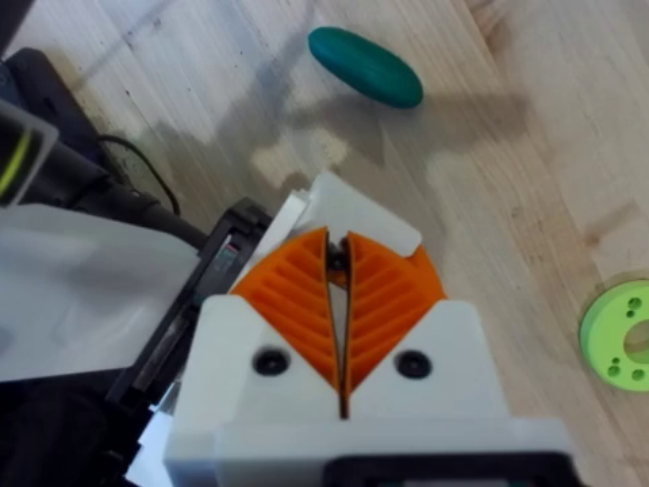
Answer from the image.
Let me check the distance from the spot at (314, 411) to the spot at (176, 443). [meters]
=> Estimated: 0.029m.
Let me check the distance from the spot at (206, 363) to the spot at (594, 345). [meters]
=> Estimated: 0.359m.
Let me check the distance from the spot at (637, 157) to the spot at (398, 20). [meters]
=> Estimated: 0.205m.
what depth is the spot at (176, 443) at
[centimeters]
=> The depth is 10.3cm.
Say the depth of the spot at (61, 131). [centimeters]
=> About 37.5cm.
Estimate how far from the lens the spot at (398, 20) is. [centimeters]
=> It's 35.3cm away.
